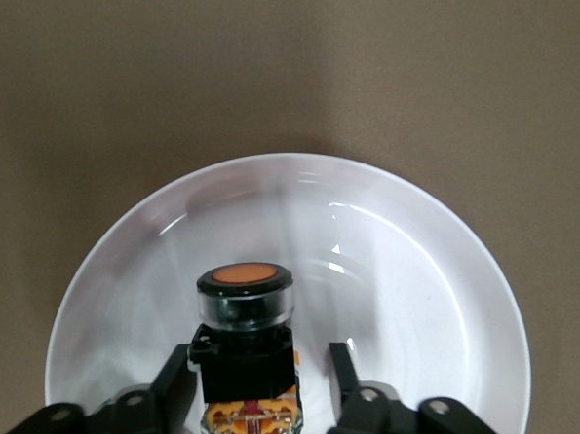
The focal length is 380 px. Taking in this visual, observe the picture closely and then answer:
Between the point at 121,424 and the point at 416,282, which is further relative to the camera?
the point at 416,282

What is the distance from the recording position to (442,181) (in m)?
0.158

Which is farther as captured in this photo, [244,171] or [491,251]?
[491,251]

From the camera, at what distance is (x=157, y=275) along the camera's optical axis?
0.151 metres

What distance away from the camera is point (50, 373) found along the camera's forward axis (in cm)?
14.1

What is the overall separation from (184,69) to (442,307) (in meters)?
0.143

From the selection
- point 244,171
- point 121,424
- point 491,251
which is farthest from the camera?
point 491,251

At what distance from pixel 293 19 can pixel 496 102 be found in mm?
89

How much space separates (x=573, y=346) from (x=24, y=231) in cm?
24.2

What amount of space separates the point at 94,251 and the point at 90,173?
35 millimetres

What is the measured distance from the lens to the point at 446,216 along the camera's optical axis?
0.141m

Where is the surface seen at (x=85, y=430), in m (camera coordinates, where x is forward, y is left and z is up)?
(0.105, 0.058, -0.061)

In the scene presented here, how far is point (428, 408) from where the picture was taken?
0.105 metres

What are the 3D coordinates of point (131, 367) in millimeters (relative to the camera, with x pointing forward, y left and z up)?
(154, 66, -63)

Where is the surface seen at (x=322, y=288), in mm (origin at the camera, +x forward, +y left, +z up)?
(156, -13, -30)

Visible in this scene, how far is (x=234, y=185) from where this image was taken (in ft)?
0.474

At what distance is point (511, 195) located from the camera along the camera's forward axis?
0.159 meters

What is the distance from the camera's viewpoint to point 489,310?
151mm

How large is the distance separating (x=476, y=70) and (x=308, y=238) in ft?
0.317

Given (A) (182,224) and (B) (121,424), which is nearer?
(B) (121,424)

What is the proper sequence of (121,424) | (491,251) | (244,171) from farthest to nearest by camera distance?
(491,251), (244,171), (121,424)

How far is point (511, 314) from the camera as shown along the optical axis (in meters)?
0.144

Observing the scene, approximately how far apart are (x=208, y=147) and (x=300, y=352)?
0.094 m
